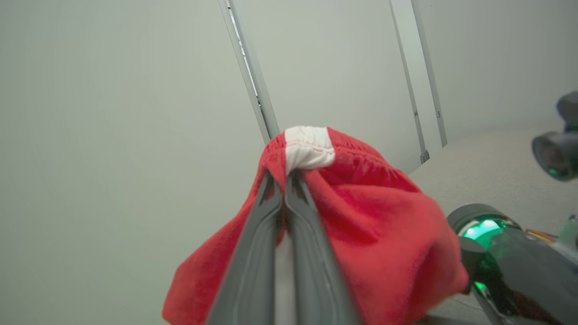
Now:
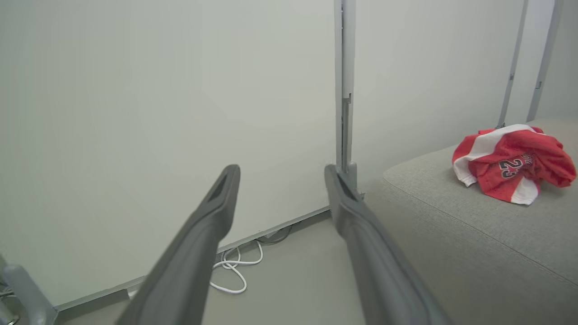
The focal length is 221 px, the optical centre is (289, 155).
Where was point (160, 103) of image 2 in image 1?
[89, 238]
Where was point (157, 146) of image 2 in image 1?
[91, 285]
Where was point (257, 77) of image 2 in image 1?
[192, 181]
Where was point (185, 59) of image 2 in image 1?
[112, 186]
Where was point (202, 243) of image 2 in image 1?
on the gripper
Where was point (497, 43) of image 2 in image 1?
[395, 93]
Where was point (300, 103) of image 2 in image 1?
[241, 192]
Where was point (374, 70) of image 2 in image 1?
hidden
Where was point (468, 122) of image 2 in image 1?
[396, 159]
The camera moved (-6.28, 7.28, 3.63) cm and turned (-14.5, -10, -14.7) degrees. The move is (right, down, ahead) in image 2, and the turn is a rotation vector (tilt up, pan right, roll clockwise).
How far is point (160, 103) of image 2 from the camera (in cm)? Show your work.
In image 1: (89, 238)
Lens distortion: too large to triangulate
Estimated depth ~ 52.6 cm
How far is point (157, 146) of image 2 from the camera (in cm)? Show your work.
In image 1: (91, 285)
Lens distortion: too large to triangulate
Estimated depth ~ 55.0 cm
